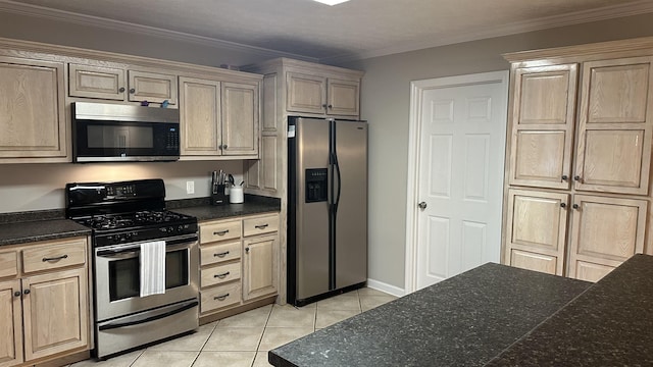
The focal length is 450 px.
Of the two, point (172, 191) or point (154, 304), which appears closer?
point (154, 304)

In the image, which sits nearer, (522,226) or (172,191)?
(522,226)

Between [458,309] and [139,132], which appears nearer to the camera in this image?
[458,309]

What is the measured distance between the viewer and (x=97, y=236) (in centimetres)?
285

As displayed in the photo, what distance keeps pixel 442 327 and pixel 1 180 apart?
3095 mm

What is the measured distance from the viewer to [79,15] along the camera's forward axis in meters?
3.20

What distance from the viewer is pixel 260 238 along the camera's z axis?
3834mm

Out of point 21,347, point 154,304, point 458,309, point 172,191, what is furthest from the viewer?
point 172,191

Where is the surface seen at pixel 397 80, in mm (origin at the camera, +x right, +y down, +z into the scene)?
(669, -977, 4203)

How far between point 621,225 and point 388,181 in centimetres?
208

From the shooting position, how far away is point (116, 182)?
11.4 feet

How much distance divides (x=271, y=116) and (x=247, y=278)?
1.43 meters

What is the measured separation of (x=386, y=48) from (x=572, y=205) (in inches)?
86.7

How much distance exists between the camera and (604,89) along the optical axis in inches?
105

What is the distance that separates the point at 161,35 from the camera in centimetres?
367

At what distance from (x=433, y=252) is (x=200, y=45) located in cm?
283

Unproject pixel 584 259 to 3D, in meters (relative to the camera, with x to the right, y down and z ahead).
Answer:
(1.61, 0.48, 2.79)

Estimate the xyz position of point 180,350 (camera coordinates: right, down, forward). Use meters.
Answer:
(-1.03, 1.17, 3.12)

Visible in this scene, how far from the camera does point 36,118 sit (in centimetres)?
288

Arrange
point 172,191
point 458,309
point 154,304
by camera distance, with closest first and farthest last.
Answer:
point 458,309, point 154,304, point 172,191

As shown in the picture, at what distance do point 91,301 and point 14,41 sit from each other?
1.69 meters

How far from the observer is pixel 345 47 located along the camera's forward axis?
4.19 meters

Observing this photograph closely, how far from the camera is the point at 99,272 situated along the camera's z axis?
2865mm
